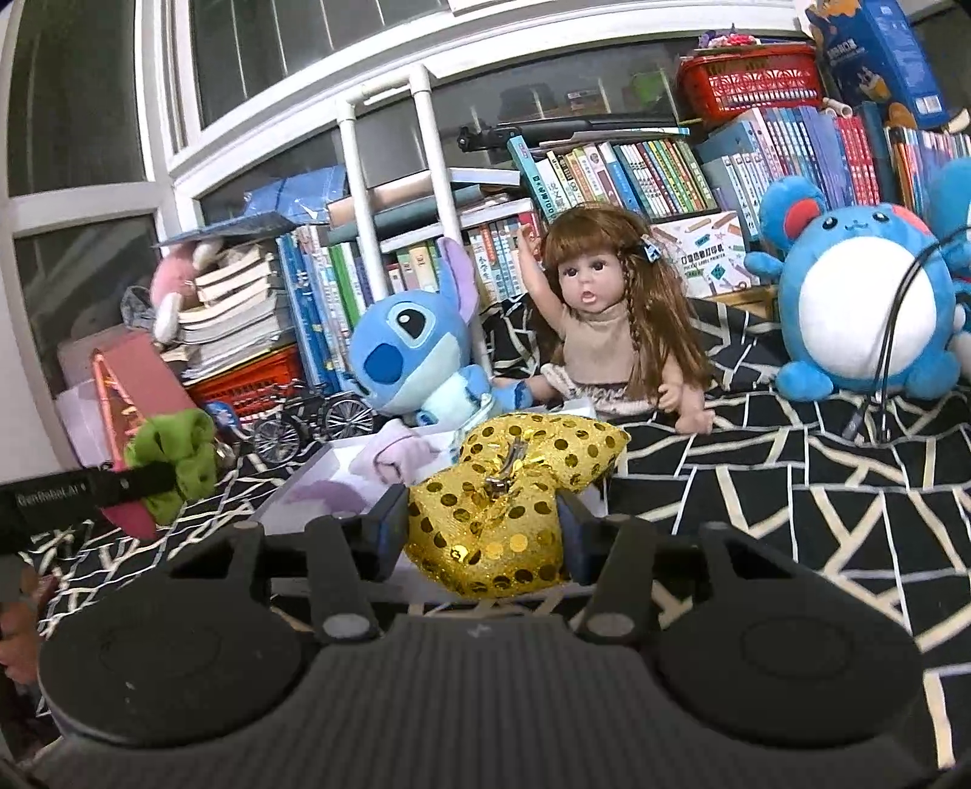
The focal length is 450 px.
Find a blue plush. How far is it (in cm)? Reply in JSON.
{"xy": [409, 352], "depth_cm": 46.0}
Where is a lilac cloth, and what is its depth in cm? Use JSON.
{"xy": [395, 453], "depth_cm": 42.3}
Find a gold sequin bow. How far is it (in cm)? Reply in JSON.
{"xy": [483, 521], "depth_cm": 15.1}
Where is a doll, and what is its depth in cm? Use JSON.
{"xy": [608, 294], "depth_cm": 41.6}
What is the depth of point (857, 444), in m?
0.271
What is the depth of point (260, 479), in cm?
54.2
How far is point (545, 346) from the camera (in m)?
0.534
